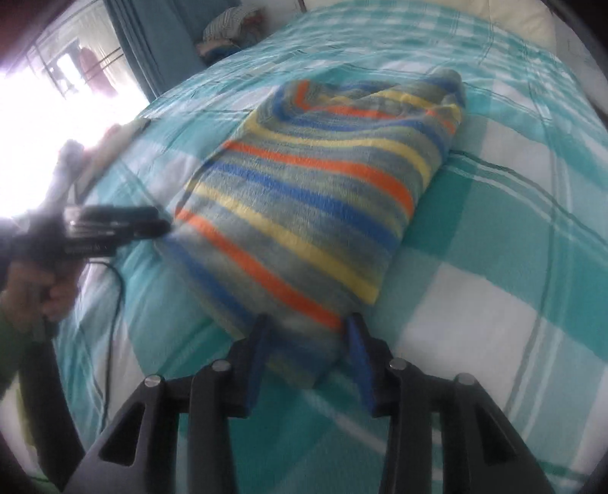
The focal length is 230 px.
Along the viewing direction, how far away is the spot at (362, 436) in cm? Answer in JSON.
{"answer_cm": 8}

Along the viewing direction, how far away is the spot at (159, 281) in cm? Answer in JSON.
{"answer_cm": 15}

Along the viewing direction, how far away is the spot at (274, 132) in cm? Answer in JSON.
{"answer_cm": 19}

